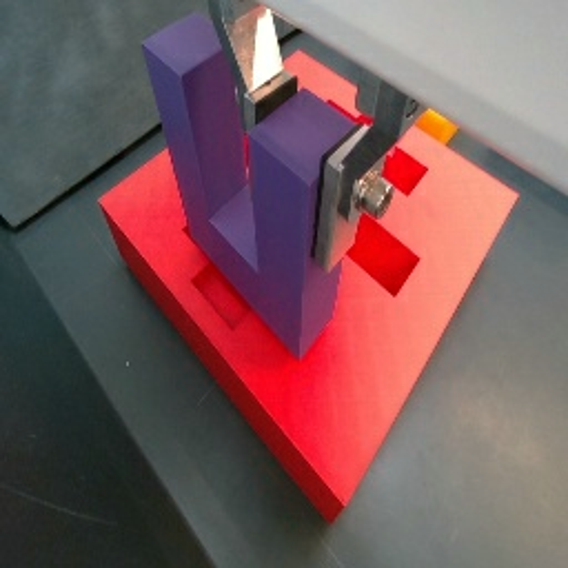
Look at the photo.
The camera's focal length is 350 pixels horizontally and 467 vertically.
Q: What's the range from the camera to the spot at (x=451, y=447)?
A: 234mm
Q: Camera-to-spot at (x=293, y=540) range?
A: 208mm
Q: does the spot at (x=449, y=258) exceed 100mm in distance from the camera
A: yes
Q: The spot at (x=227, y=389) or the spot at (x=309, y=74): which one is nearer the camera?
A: the spot at (x=227, y=389)
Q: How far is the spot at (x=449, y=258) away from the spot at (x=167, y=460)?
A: 216mm
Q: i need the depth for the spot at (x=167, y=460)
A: 227mm
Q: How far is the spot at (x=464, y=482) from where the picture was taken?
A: 224mm
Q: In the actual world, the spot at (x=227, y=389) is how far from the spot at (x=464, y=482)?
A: 162mm
